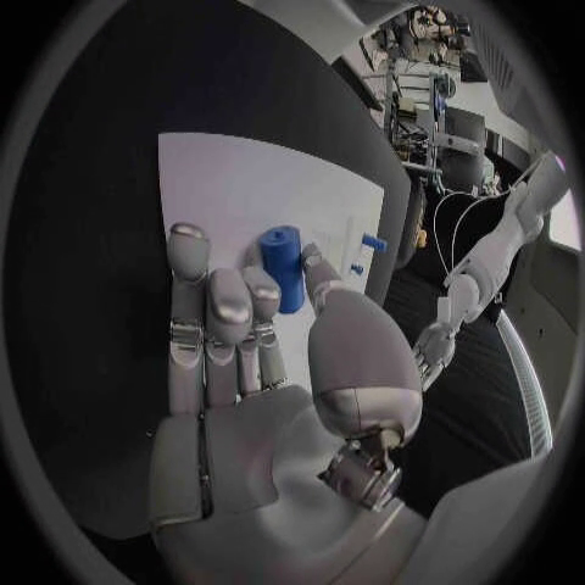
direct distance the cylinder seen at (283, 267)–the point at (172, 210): 9 centimeters
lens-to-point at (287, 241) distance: 12 centimeters
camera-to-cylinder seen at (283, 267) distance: 13 centimeters
